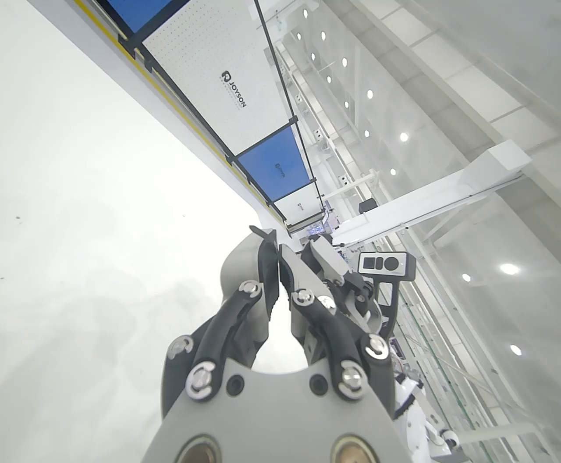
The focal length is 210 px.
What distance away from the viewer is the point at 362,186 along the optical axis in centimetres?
533.9

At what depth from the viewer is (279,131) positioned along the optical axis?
2.349m

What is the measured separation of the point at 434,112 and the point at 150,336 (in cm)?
525.1

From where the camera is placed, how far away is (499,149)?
2537 mm

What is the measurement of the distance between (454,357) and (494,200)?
12.335 feet

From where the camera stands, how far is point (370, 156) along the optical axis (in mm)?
5508

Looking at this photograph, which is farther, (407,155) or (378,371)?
(407,155)

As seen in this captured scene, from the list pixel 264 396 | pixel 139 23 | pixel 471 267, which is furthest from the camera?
pixel 471 267

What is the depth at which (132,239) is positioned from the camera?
24.2 cm

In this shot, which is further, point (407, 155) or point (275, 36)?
point (275, 36)

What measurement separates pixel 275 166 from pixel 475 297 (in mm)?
4928

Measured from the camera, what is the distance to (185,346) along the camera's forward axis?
3.13 inches

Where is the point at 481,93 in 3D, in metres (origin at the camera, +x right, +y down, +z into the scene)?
(3.118, -2.317, 2.893)

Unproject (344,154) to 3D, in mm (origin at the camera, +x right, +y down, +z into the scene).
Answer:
(2000, -2662, 5840)

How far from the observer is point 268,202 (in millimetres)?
3583

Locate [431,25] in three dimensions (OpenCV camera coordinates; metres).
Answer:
(2.676, -3.828, 3.265)

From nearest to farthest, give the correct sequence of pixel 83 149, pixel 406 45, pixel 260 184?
pixel 83 149
pixel 260 184
pixel 406 45

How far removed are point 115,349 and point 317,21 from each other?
8030mm

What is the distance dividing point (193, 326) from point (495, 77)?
4911 mm

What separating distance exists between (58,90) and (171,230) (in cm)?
20.6

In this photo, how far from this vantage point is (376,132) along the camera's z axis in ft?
16.603

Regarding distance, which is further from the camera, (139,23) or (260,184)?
(260,184)

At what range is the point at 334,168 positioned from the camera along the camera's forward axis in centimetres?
582.8
